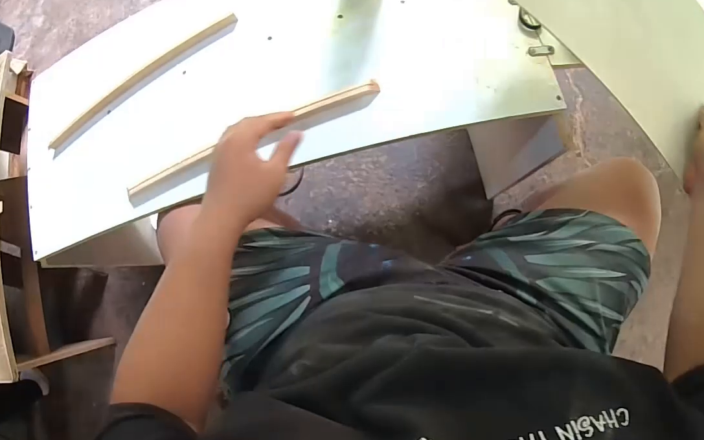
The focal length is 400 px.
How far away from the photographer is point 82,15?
1.204 metres

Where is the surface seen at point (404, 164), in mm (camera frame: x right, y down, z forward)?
(136, -147, 1037)

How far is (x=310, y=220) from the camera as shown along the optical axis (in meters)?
1.055

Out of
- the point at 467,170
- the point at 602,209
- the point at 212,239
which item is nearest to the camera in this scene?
the point at 212,239

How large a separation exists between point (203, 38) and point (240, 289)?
40.8 cm

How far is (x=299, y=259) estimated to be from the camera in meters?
0.499

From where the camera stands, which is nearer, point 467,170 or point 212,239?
point 212,239

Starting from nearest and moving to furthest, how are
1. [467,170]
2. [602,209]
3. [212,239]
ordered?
[212,239] < [602,209] < [467,170]

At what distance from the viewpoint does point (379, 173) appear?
1040 millimetres

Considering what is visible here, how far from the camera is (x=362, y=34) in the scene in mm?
549

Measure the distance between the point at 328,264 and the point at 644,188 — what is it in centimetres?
44.8

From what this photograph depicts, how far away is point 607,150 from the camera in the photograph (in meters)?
0.984

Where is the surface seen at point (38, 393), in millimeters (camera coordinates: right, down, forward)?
(-1252, 628, 1100)

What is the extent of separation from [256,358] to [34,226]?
1.778 ft

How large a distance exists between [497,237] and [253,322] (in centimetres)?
32.8

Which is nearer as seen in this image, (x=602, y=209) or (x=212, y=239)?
(x=212, y=239)

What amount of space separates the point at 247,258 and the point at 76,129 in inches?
17.51

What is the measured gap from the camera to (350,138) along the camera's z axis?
52.9 centimetres

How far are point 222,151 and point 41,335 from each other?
89.0 cm

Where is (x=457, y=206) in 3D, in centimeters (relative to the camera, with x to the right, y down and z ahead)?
(27.5, -3.8, 102.5)

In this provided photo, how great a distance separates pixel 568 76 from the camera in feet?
3.319

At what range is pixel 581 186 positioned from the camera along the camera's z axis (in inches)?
19.37
